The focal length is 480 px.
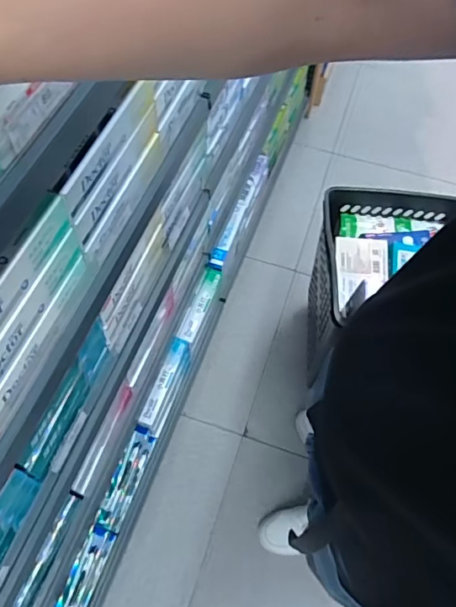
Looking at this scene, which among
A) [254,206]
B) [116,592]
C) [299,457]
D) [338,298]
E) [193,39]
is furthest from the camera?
[254,206]

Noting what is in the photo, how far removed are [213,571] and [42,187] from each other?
105.3 cm

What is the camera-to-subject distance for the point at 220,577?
119.1cm

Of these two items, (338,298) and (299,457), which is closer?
(338,298)

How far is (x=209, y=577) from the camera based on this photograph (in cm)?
118.9

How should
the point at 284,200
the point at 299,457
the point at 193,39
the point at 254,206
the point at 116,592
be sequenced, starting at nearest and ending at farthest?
the point at 193,39, the point at 116,592, the point at 299,457, the point at 254,206, the point at 284,200

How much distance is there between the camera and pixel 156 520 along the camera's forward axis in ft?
4.02

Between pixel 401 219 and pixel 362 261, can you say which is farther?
pixel 401 219

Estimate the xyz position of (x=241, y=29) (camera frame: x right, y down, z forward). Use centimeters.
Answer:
(0.8, -16.1, 28.4)

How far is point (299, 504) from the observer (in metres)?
1.26

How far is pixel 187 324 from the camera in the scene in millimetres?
1235

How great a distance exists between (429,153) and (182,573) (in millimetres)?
1644

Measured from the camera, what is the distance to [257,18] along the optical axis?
28.0 centimetres

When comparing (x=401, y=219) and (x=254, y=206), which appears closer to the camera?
(x=401, y=219)

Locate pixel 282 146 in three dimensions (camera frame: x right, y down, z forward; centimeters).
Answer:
(18.6, -53.7, 165.8)

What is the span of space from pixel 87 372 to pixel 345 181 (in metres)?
1.44

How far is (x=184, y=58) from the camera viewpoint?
298mm

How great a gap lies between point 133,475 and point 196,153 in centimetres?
73.6

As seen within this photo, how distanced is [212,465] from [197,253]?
1.881 ft

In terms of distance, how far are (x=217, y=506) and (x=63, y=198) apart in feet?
3.27

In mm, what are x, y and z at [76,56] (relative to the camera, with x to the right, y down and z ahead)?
(-90, -146, 287)

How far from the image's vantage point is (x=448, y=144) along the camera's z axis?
1814mm

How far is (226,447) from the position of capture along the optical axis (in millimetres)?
1344
